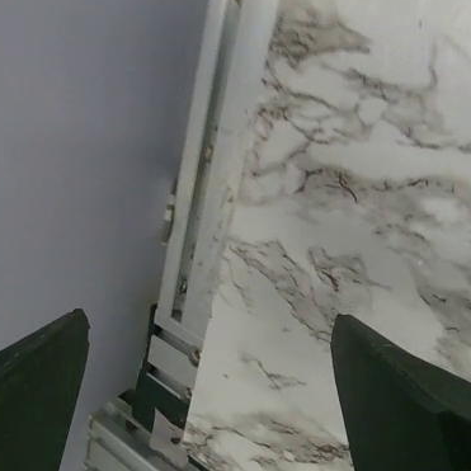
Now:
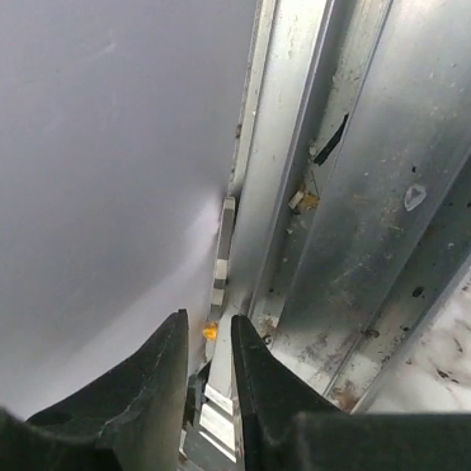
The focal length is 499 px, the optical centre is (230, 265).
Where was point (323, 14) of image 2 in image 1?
[214, 60]
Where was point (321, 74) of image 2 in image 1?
[215, 84]
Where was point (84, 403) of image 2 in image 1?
on the gripper
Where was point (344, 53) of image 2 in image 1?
[223, 78]
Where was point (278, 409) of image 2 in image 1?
on the gripper
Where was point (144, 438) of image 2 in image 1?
on the gripper
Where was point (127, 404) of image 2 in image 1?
on the gripper
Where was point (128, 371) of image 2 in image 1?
on the gripper
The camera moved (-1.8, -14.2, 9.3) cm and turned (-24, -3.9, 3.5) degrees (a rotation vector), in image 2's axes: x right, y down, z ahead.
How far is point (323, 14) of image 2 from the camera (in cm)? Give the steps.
Match in image 1: (214, 60)
Lens distortion: small
Corrected for the turn = (214, 60) rotated by (24, 3.9, -3.5) degrees = (224, -256)
Parallax in y = -256 - 14 = -270 px
Pixels from centre = -256 - 265 = -521 px
Depth = (focal length · move down - pixels from centre · move ahead) / parallax = (499 · (-14.2) - (-521) · 9.3) / (-270) = (-7085.8 - (-4845.3)) / (-270) = -2240.5 / (-270) = 8.3 cm
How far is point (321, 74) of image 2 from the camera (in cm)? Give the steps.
Match in image 1: (215, 84)
Lens distortion: small
Corrected for the turn = (215, 84) rotated by (24, 3.9, -3.5) degrees = (228, -215)
Parallax in y = -215 - 74 = -289 px
Pixels from centre = -215 - 265 = -480 px
Depth = (focal length · move down - pixels from centre · move ahead) / parallax = (499 · (-14.2) - (-480) · 9.3) / (-289) = (-7085.8 - (-4464)) / (-289) = -2621.8 / (-289) = 9.1 cm
